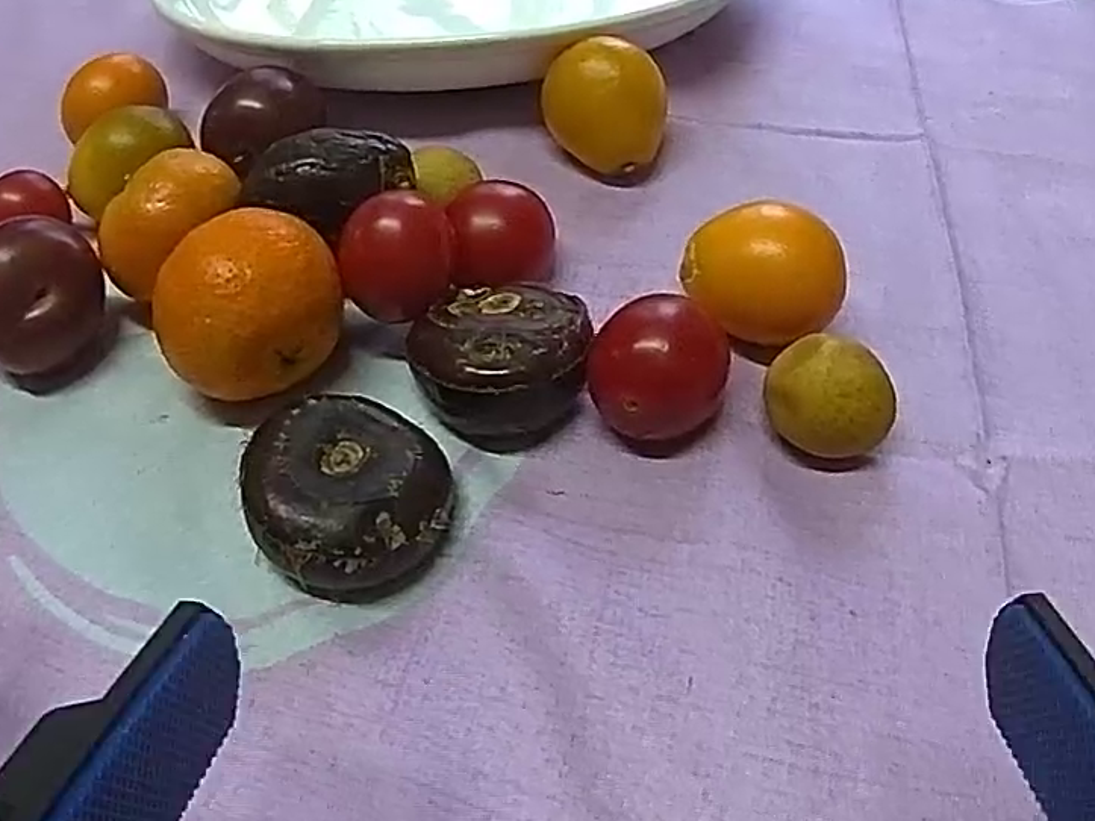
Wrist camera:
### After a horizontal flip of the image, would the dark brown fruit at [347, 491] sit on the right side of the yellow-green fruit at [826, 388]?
Yes.

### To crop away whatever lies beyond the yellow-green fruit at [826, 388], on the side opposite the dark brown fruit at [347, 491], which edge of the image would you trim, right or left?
Right.

